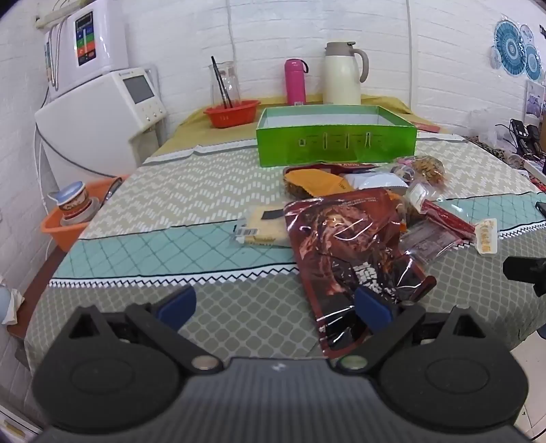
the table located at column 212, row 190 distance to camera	373 mm
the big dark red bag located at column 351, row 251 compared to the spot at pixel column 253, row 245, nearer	the big dark red bag located at column 351, row 251
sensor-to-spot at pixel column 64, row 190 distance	546 mm
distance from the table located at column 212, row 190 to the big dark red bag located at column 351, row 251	247 mm
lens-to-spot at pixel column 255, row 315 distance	192 mm
